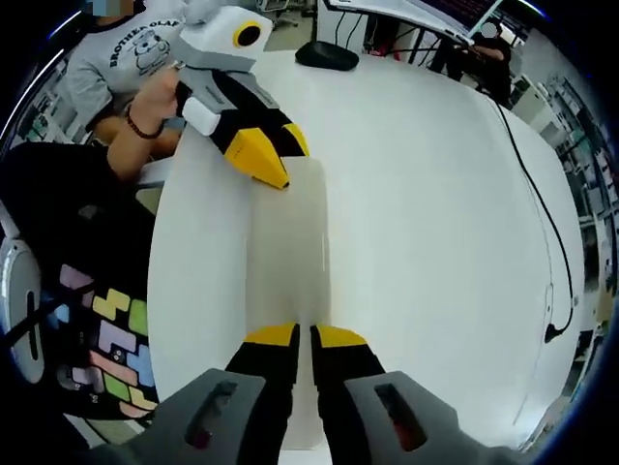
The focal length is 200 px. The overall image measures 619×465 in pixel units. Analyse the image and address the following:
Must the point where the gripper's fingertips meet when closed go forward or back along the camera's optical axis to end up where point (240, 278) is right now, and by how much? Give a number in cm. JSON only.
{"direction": "forward", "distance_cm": 3.1}

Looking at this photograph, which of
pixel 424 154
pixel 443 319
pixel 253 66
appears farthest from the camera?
pixel 253 66

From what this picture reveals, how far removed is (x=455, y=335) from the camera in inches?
5.58

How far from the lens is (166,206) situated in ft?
0.576

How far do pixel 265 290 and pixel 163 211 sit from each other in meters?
0.143

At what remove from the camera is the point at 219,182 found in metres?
0.182

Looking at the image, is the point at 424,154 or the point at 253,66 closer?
the point at 424,154

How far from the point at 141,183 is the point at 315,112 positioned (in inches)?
12.95

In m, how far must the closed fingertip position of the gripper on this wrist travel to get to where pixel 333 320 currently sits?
0.028

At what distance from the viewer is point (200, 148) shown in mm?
195

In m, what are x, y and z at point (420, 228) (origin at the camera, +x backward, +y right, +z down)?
(-0.171, 0.107, -0.005)

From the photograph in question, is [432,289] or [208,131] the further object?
[432,289]

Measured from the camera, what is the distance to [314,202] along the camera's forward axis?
0.145m

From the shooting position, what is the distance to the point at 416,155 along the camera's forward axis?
193 mm

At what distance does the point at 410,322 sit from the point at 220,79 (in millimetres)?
279

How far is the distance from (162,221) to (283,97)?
8.04 inches

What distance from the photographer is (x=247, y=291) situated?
13.2 centimetres

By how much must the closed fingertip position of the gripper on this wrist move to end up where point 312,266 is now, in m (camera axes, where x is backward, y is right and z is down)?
(-0.006, -0.007, -0.033)

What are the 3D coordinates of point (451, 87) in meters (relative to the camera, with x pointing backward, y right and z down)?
(-0.248, 0.288, -0.290)

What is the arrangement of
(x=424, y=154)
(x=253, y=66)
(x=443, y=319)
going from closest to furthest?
1. (x=443, y=319)
2. (x=424, y=154)
3. (x=253, y=66)

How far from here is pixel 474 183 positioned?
186 mm

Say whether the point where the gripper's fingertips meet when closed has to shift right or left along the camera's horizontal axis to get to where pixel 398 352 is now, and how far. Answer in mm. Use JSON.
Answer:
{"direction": "right", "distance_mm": 68}

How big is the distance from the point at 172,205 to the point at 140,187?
21.9cm

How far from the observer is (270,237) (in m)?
0.136

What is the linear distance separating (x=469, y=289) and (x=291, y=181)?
0.663 ft

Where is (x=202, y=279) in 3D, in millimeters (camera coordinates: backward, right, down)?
(-157, -90, 40)
